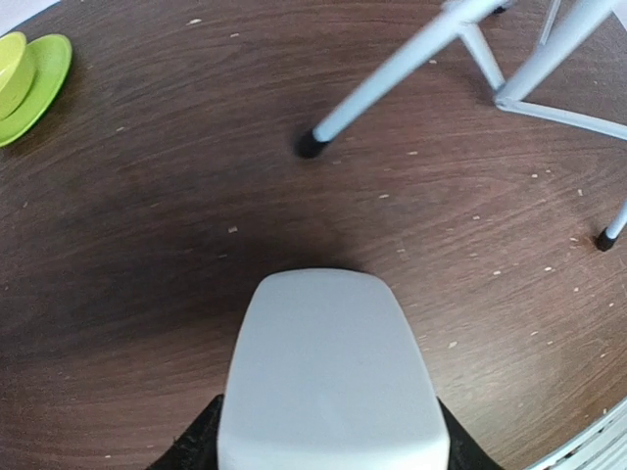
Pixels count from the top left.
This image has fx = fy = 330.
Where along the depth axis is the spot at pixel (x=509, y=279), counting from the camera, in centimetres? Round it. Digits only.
25

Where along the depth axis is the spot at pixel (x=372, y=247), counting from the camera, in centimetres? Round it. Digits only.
25

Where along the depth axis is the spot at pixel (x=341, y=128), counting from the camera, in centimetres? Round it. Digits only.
22

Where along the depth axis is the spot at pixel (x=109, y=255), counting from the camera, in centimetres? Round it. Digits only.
24

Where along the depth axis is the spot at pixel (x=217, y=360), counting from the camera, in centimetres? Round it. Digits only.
23

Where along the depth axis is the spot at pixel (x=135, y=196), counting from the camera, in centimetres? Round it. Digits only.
25

